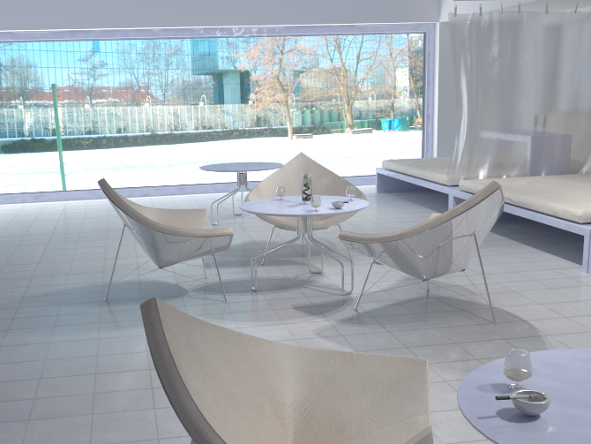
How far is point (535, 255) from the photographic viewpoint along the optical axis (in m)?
5.86

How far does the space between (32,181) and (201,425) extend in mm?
9953

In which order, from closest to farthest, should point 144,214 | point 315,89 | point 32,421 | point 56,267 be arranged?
point 32,421 < point 144,214 < point 56,267 < point 315,89

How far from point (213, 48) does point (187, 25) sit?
186 cm

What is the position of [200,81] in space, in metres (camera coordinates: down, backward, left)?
(-1.99, -11.20, 1.35)

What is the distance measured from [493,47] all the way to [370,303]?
3524mm

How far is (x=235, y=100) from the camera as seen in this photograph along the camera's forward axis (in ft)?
37.3

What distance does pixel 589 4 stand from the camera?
8423mm

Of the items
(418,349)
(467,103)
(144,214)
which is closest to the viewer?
(418,349)

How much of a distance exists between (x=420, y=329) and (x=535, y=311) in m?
0.75

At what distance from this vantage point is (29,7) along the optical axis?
890 centimetres

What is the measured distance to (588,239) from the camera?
525 centimetres

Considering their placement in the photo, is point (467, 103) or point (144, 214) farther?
point (467, 103)

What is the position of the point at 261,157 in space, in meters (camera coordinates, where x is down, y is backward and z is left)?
(-0.94, -11.57, 0.50)

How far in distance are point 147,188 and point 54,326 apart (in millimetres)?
5489

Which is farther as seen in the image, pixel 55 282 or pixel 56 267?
pixel 56 267

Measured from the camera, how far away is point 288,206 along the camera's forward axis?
4.90m

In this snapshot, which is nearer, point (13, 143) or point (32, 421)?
point (32, 421)

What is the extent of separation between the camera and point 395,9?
9840 millimetres

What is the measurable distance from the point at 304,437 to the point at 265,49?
381 inches

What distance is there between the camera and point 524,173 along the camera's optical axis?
746 centimetres

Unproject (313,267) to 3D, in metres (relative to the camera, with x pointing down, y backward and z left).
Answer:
(0.32, -5.62, -0.13)

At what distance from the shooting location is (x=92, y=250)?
639 cm
